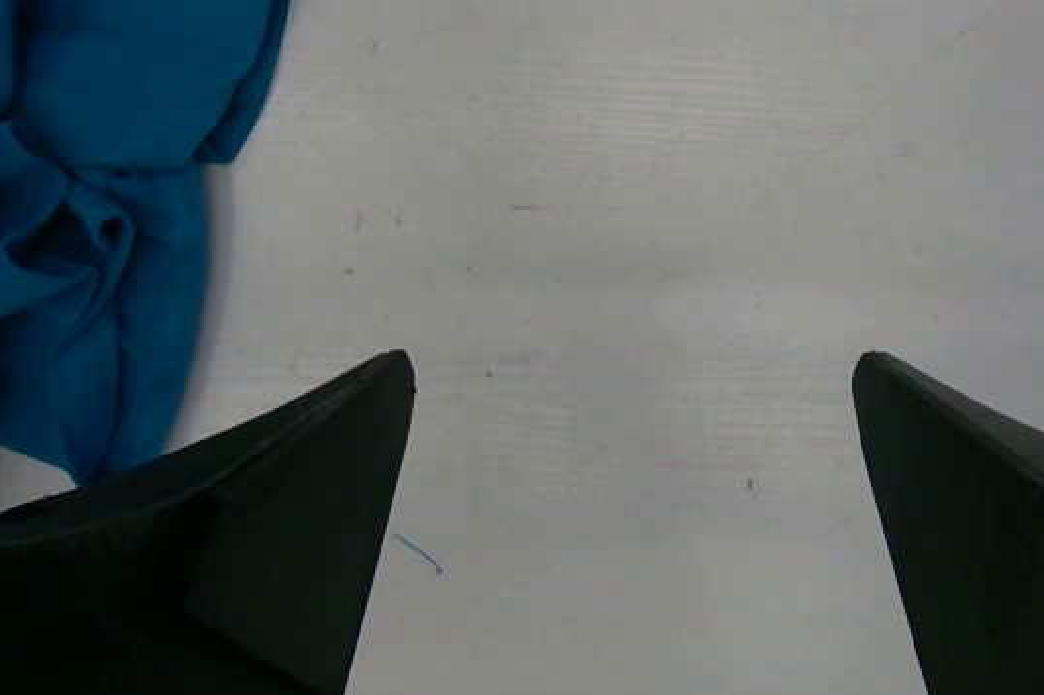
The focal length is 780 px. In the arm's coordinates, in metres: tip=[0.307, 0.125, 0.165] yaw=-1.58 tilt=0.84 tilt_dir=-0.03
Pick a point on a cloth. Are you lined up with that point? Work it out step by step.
Cloth: at (138, 20)
Spot straight below the gripper: (625, 311)
Offset right in the picture ≈ -0.179 m
Offset up in the picture ≈ 0.107 m
Picture right, in the arm's axes = (cos(yaw), sin(yaw)) = (cos(-1.58), sin(-1.58)) = (-0.009, -1.000)
Picture up, in the arm's axes = (-sin(yaw), cos(yaw)) = (1.000, -0.009)
Move = offset right × picture right + offset up × picture up = -0.179 × (-0.009, -1.000) + 0.107 × (1.000, -0.009) = (0.109, 0.178) m
Goal = tip + move = (0.307, 0.125) + (0.109, 0.178) = (0.416, 0.303) m
Distance to move = √(0.109² + 0.178²) = 0.209 m
Lined up (within 0.02 m)? 0.209 ≥ 0.02, so no
